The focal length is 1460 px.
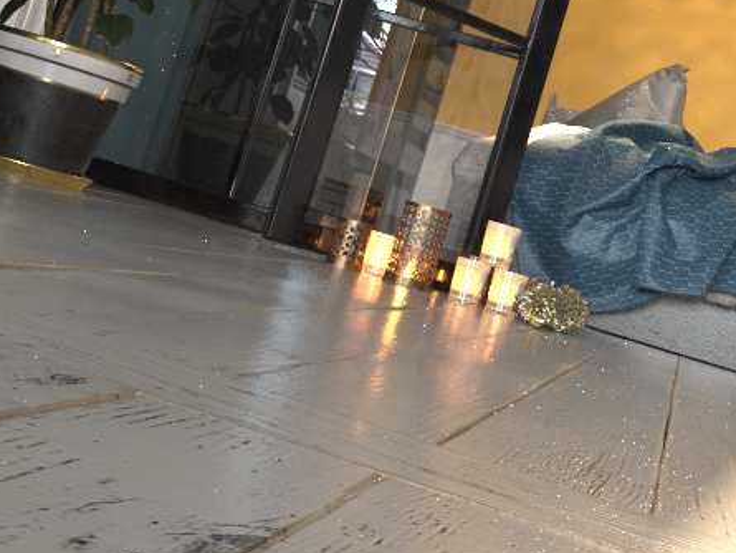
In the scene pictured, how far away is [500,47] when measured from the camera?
3622 mm

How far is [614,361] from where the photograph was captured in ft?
9.22

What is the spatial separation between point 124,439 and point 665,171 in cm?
346

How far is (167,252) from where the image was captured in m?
2.18

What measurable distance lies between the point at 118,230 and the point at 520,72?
1.60m

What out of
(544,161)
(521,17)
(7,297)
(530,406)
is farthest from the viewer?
(544,161)

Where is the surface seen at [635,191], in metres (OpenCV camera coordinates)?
(0.75, -0.24, 4.07)

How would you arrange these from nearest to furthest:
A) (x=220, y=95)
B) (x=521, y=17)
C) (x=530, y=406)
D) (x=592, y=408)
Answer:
(x=530, y=406) < (x=592, y=408) < (x=521, y=17) < (x=220, y=95)

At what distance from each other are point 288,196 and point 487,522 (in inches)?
102

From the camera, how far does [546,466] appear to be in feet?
3.66

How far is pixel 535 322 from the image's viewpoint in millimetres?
3216

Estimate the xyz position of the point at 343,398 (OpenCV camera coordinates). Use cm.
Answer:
(-2, 9, 115)

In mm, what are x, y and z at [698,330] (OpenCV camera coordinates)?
(930, 153, 4104)

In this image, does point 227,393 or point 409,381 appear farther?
point 409,381

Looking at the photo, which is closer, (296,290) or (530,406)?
(530,406)

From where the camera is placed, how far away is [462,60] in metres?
3.57

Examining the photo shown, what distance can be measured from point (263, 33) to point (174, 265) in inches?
78.4

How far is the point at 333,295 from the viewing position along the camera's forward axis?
229 cm

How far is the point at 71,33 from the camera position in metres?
3.99

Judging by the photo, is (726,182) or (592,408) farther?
(726,182)

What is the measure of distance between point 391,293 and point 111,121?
86 cm

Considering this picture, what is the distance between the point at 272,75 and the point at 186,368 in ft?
9.42

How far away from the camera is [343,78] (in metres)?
3.39
